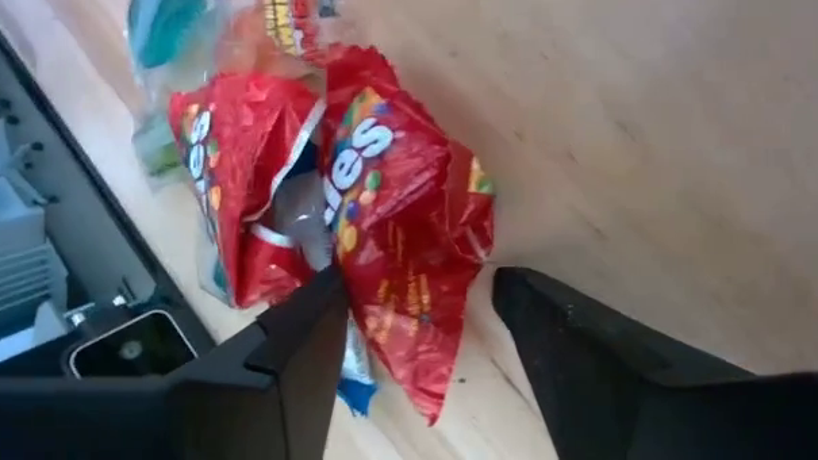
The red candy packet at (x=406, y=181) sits 3.5 centimeters from the gripper's fingertips.
